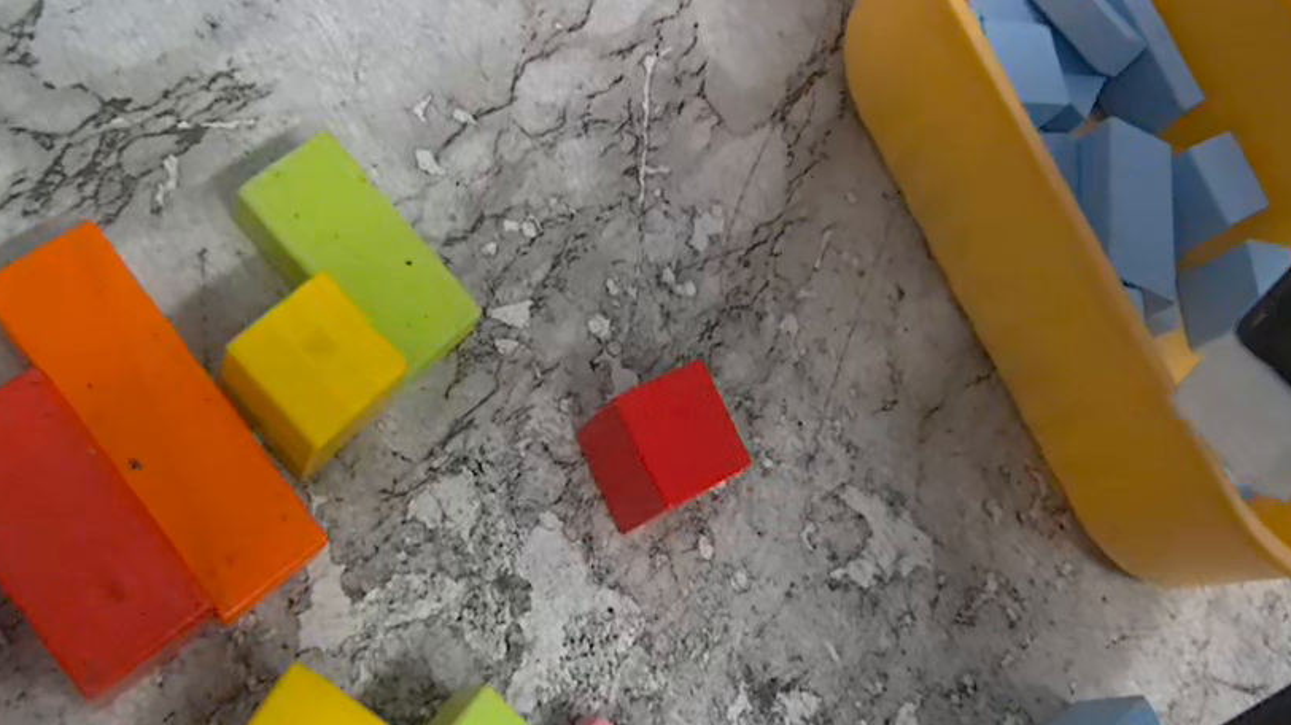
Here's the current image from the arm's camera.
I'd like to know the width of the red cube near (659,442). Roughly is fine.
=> Roughly 4 cm
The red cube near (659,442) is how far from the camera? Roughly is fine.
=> Roughly 26 cm
